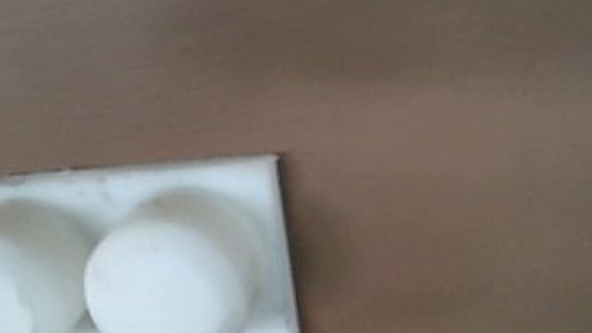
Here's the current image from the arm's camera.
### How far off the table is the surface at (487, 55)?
0cm.

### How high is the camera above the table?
11cm.

